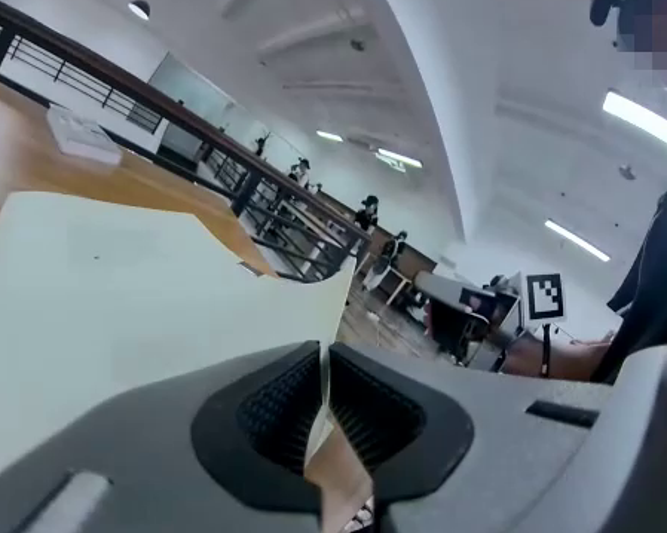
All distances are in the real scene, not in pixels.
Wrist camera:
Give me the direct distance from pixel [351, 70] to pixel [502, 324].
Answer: I get 5.04 m.
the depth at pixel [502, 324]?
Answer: Its depth is about 0.22 m.
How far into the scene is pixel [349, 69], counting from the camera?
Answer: Roughly 3.40 m.
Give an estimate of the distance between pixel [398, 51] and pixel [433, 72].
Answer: approx 0.37 m
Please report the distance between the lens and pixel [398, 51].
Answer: Estimated at 1.07 m.
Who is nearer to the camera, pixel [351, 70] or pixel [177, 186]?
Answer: Looks like pixel [177, 186].
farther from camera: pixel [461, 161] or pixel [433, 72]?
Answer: Pixel [461, 161] is further away.
